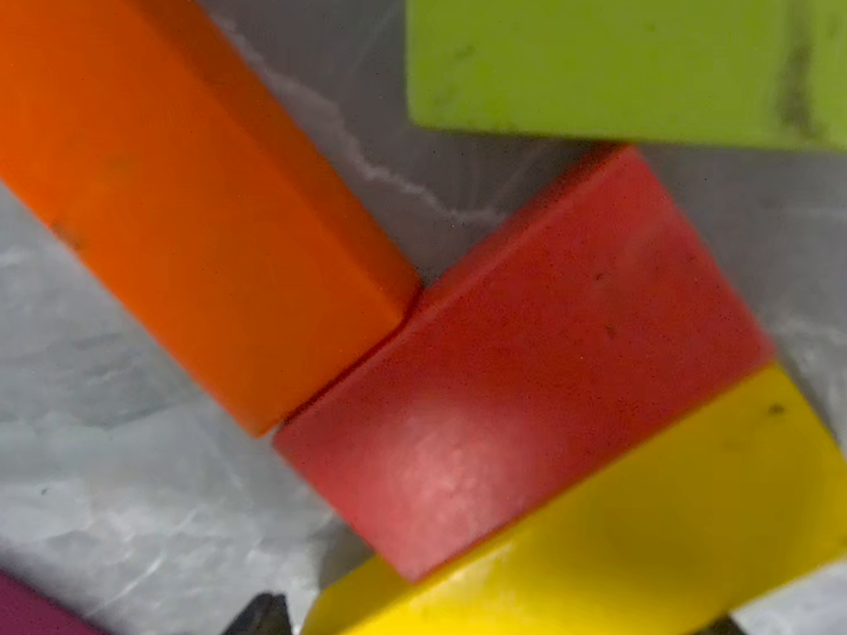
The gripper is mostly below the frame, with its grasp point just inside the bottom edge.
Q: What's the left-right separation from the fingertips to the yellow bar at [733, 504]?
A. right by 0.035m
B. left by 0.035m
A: A. right by 0.035m
